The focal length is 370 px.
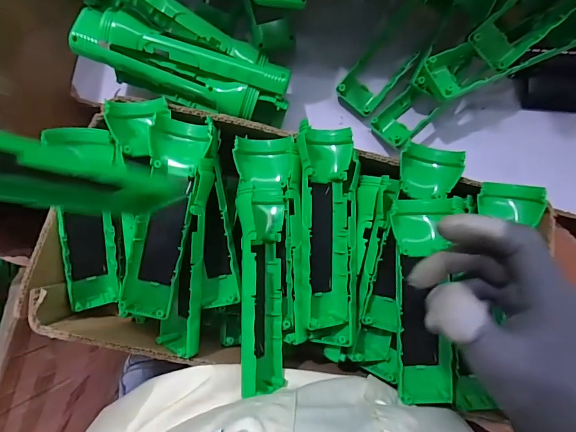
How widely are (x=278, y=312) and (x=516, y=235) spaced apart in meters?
0.184

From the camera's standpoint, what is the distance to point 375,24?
378 millimetres

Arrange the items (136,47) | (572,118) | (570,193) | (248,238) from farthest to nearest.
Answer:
(570,193), (572,118), (136,47), (248,238)

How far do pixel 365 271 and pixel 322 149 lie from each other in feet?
0.363

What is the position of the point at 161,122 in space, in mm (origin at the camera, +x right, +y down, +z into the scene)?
(-104, -76, 307)

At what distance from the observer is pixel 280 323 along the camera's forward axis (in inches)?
12.24

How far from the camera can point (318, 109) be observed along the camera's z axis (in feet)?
1.230

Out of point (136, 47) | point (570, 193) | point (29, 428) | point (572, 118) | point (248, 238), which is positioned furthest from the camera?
point (29, 428)

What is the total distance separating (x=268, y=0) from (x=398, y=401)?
1.080 feet

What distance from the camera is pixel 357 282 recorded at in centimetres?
32.2

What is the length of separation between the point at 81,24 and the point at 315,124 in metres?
0.221

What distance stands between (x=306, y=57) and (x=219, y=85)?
0.102 metres

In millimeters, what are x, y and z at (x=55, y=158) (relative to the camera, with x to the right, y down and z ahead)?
(-116, -28, 186)

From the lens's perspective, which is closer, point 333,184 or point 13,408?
point 333,184

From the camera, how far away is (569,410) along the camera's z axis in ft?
0.680

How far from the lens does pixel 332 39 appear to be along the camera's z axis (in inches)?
14.93

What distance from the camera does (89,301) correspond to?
0.354 meters

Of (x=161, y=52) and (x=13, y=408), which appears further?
(x=13, y=408)

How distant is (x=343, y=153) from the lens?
314mm

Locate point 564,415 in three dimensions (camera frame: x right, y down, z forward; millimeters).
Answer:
(154, 111, 208)

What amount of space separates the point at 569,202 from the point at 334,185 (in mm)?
368

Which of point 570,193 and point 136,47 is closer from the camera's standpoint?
point 136,47

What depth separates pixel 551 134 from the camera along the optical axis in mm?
381
